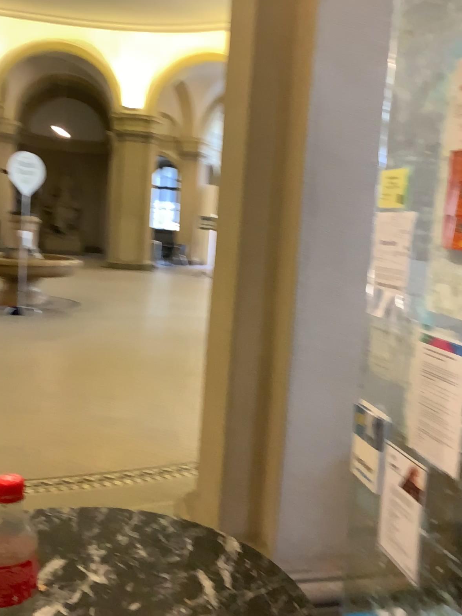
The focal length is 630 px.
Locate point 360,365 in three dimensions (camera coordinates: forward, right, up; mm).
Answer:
(2448, 504, -224)

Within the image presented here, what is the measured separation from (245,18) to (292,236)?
0.93 metres

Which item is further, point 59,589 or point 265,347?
point 265,347

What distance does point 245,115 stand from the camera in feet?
8.16

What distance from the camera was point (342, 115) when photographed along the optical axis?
233 cm

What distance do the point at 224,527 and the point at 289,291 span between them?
1.06 meters

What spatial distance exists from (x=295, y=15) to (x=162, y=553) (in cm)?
213

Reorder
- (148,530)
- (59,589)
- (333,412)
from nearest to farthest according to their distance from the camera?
1. (59,589)
2. (148,530)
3. (333,412)

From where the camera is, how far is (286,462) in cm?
248

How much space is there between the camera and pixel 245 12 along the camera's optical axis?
2.50 m

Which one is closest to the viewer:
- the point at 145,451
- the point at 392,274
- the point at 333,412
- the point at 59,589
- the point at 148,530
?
the point at 59,589

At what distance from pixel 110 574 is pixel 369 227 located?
1808 mm

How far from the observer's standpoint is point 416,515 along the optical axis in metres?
1.56

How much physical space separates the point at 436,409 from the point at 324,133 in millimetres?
1245

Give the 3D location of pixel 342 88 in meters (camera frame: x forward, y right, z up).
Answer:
(2.31, 0.42, 0.83)

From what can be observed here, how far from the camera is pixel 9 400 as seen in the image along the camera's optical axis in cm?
494

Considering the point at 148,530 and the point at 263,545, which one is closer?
the point at 148,530

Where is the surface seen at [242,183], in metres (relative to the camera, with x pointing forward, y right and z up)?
(2.52, 0.05, 0.51)

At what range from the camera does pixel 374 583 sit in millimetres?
2504

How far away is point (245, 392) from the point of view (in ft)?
8.52

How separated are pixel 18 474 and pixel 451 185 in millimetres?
3303

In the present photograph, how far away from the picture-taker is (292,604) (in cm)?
84

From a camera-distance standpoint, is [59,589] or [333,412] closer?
[59,589]
